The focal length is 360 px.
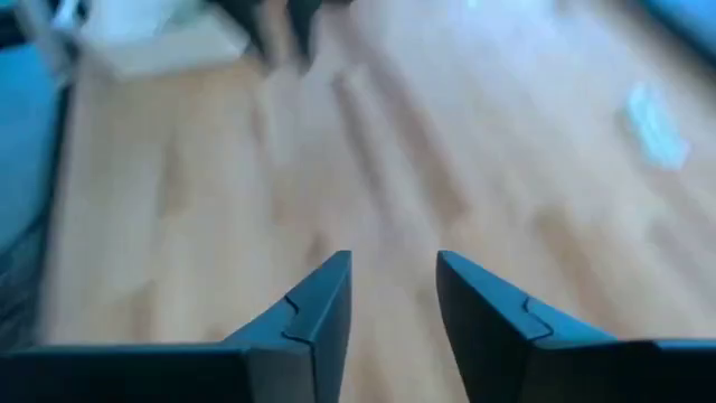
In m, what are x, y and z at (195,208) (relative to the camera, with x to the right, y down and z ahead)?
(-0.171, 0.006, 0.364)

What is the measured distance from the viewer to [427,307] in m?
0.307

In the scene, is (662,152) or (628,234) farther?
(662,152)

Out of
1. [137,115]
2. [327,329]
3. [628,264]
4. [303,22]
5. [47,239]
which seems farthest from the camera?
[137,115]

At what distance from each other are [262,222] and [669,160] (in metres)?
0.405

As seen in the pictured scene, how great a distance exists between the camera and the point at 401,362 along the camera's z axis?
289 mm

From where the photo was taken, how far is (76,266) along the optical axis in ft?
1.123

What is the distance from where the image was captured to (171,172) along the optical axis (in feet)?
1.264

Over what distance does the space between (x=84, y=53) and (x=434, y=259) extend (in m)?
0.532

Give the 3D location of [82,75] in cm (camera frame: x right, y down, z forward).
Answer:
(-36.6, -16.4, 46.4)

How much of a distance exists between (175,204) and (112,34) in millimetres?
226

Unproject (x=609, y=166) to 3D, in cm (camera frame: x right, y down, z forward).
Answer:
(24.1, -3.6, 35.7)

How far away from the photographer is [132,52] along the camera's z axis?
17.50 inches

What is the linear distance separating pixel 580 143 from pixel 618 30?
189mm

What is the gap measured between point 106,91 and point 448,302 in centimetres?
52.0

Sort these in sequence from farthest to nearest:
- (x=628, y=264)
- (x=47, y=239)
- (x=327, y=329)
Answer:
(x=47, y=239) > (x=628, y=264) > (x=327, y=329)

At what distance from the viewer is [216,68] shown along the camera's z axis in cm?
45.3

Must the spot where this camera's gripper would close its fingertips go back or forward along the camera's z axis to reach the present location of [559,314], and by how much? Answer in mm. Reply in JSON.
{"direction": "back", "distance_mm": 42}

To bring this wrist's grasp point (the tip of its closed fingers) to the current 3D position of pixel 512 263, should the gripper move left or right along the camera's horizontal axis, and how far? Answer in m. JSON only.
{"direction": "right", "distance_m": 0.119}

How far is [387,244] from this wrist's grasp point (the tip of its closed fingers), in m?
0.226

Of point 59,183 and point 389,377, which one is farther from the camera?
point 59,183

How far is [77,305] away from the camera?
0.326m

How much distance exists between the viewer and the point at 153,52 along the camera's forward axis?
451 millimetres

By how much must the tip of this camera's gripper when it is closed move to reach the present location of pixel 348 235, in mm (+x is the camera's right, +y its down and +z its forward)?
(-26, 12, 231)

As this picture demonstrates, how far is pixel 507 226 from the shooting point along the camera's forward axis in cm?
33.5

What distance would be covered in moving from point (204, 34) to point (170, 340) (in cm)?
35.4
